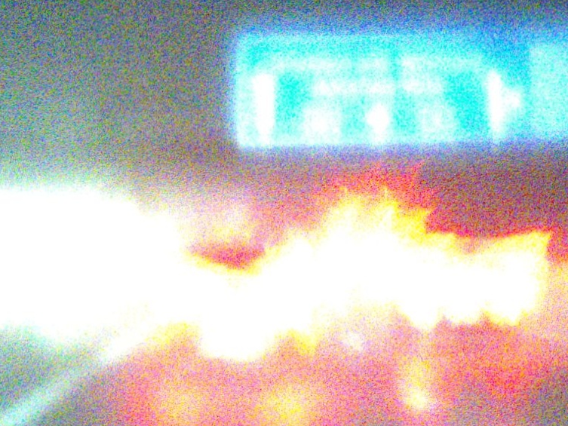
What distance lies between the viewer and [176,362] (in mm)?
28377

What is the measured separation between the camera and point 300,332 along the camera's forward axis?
2834 cm

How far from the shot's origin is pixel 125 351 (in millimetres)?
28345

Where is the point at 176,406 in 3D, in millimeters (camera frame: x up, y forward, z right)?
(-2108, 28289, -1181)

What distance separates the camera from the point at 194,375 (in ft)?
93.3

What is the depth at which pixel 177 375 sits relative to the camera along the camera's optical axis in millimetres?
28394

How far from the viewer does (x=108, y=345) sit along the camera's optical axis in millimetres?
28271

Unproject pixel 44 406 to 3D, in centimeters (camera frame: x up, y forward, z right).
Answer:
(-183, 2469, -229)

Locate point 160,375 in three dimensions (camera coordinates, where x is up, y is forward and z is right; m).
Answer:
(-1.78, 28.29, -1.35)

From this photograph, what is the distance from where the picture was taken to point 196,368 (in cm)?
2836

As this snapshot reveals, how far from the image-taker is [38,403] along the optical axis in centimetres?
2511

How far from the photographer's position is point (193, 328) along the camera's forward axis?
2840cm
